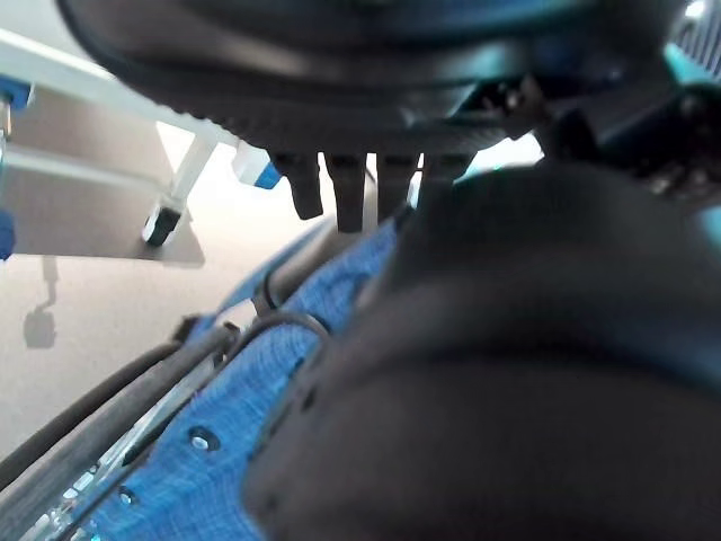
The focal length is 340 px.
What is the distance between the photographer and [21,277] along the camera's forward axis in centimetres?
56.2

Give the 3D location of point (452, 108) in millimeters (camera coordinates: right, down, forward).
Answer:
(14, -31, 61)

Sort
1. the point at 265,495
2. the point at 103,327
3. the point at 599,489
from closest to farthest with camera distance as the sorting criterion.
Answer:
the point at 599,489 < the point at 265,495 < the point at 103,327

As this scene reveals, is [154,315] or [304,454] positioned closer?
[304,454]

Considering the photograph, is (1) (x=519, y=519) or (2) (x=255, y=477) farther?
(2) (x=255, y=477)

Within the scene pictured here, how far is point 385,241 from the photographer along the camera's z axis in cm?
9.7

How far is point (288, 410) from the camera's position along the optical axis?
70mm

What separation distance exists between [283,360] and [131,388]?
49mm

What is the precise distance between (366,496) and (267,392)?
0.276ft

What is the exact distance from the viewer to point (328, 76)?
0.05 meters

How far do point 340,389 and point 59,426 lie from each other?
0.326 ft

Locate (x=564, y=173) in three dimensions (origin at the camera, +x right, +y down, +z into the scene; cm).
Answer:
(3.4, -2.0, 6.1)

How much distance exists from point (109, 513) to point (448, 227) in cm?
16.6

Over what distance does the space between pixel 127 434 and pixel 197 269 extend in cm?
78.7

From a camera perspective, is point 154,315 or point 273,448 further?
point 154,315

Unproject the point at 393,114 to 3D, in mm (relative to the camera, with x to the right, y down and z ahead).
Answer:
(3, -30, 61)

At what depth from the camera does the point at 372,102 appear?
58 millimetres

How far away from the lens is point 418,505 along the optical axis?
46 mm

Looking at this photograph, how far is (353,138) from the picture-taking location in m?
0.07

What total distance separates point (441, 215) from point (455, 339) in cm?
2.7

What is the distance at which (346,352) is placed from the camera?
6.5 cm

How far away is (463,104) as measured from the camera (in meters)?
0.06

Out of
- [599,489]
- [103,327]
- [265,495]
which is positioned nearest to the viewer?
[599,489]
